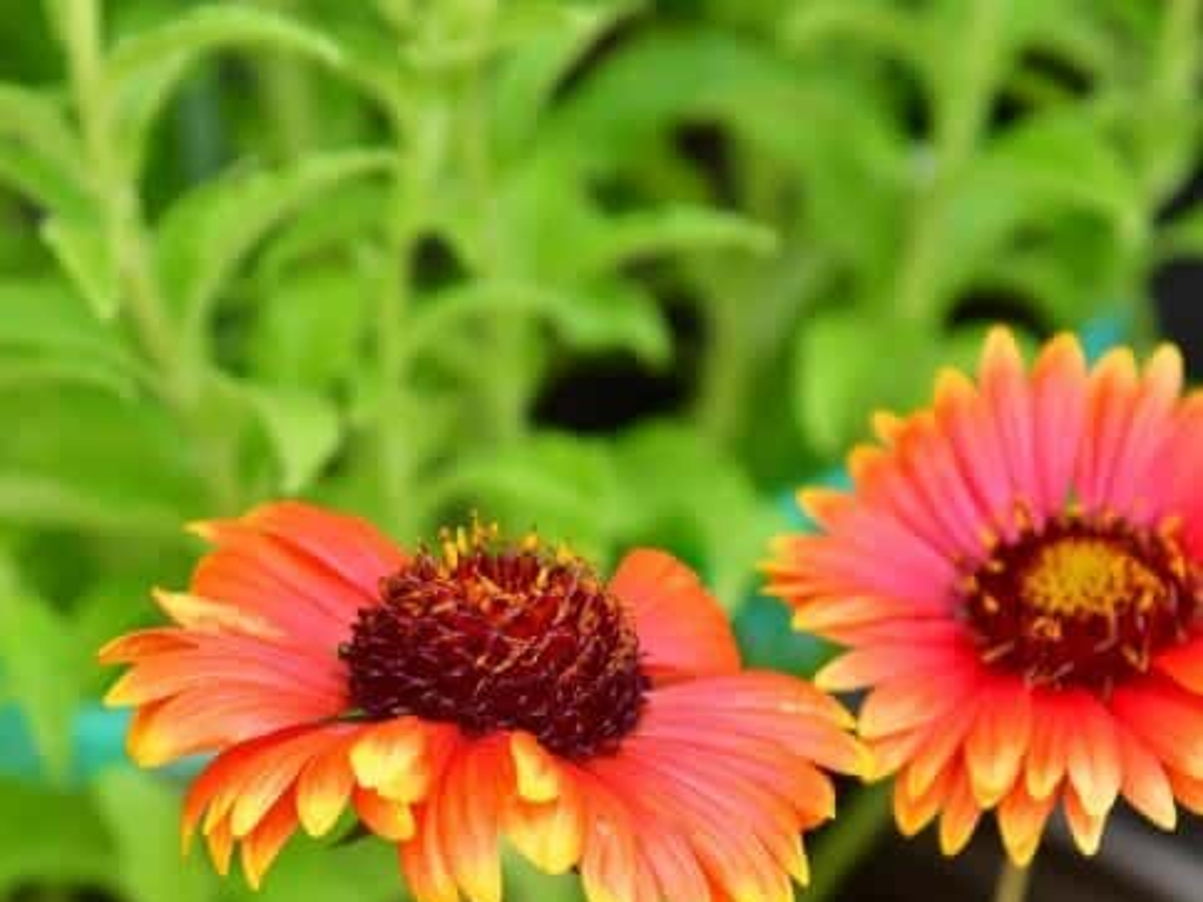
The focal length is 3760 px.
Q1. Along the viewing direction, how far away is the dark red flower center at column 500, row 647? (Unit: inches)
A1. Maybe 14.7 inches.

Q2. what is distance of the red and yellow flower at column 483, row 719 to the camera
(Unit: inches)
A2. Depth: 14.5 inches.

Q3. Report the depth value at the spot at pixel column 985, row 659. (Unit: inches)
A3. It's 15.8 inches away.

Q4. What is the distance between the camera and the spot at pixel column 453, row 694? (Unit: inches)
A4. Roughly 14.5 inches from the viewpoint.

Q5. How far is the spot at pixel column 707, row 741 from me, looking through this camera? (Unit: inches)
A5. Roughly 14.7 inches.

